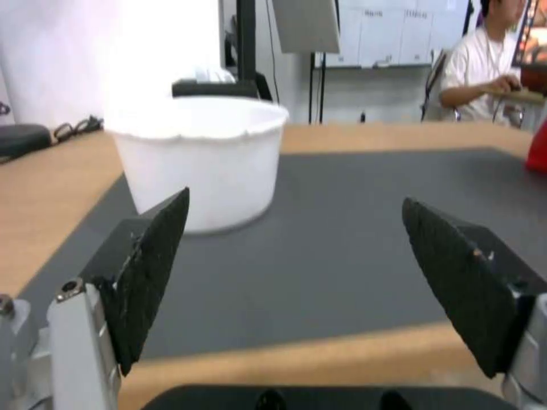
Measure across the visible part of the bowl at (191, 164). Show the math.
Real size ≈ 18.4 cm
Opposite edges: (123, 164), (278, 164)
Size in the image = 278 - 123 = 155 px
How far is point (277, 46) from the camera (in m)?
2.81
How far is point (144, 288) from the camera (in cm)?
9.2
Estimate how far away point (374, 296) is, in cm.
26.0
